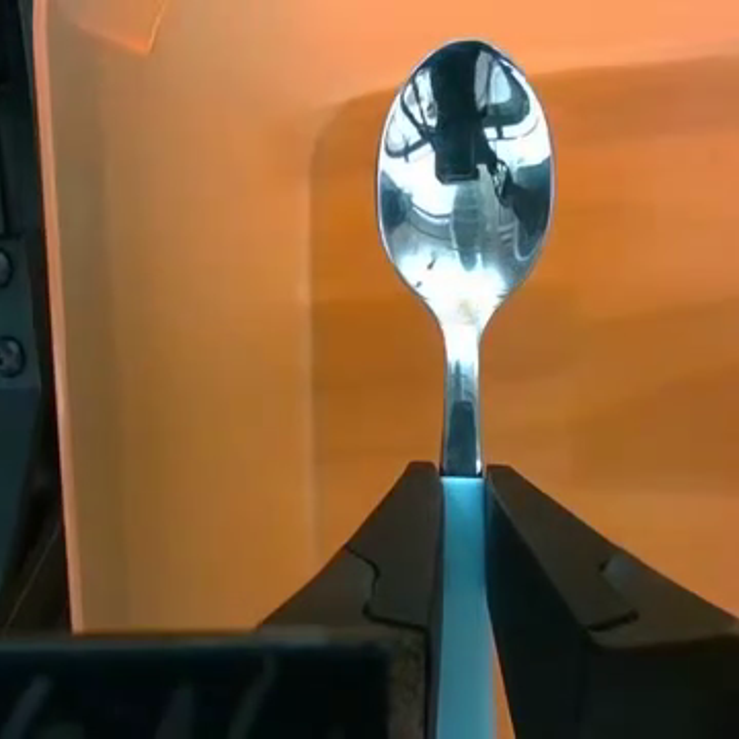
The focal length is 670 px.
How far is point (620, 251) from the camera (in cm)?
13.4
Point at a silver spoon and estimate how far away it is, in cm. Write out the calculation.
Position in the image: (464, 165)
Edge pixels: (391, 258), (534, 258)
Size in the image = 534 - 391 = 143 px
Physical size ≈ 2.3 cm
Distance from the camera = focal length × physical size / size in the image = 670 × 2.3 / 143 = 10.8 cm
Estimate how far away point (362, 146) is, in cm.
14.6
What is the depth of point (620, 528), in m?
0.14
